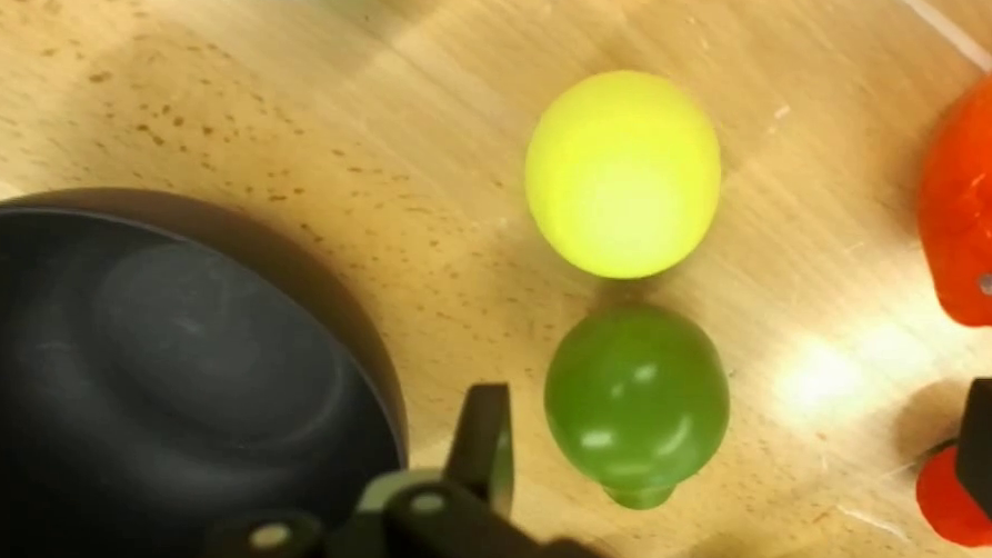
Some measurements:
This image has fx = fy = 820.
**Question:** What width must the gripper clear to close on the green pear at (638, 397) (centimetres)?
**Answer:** Somewhere near 6.2 centimetres.

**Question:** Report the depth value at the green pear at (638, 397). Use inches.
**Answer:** The camera is 9.9 inches from the green pear at (638, 397).

